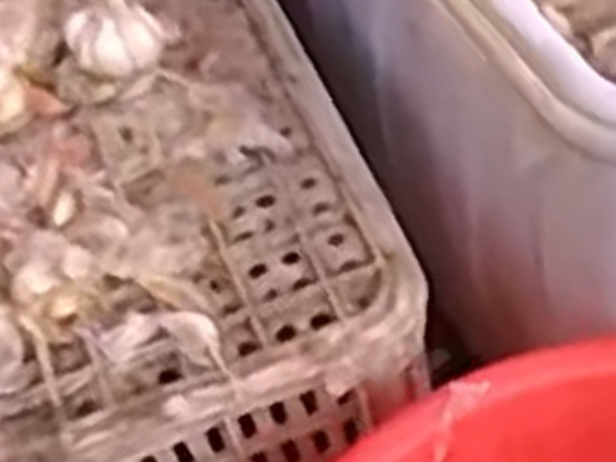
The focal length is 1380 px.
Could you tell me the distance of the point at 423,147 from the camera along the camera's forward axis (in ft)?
2.640

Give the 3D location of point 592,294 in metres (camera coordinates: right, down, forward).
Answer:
(0.140, 0.031, 0.667)

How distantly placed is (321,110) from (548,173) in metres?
0.157

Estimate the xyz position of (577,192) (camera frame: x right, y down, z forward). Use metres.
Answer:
(0.128, -0.019, 0.647)

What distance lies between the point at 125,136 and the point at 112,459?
0.191 meters

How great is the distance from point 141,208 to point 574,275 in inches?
9.19

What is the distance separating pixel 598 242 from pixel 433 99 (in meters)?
0.171

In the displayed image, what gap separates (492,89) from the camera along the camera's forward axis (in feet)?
2.384

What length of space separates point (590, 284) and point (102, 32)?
0.982 feet

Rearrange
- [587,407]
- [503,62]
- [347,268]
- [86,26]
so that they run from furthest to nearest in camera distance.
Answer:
[86,26]
[347,268]
[587,407]
[503,62]

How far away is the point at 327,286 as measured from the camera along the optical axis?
697 millimetres

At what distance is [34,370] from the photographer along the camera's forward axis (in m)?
0.695

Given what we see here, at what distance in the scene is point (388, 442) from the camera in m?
0.608

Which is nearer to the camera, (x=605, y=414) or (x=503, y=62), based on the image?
(x=503, y=62)

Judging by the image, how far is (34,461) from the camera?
2.153 ft

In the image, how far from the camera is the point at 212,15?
2.721 ft

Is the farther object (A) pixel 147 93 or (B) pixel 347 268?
(A) pixel 147 93

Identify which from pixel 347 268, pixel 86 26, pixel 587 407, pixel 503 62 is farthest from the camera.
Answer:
pixel 86 26

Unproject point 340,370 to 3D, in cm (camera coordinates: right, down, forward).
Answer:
(1.6, 6.8, 67.3)

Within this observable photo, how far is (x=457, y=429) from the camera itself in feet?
2.023

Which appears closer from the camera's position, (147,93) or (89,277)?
(89,277)

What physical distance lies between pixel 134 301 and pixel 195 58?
16.6 centimetres

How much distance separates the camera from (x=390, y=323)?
67.7cm
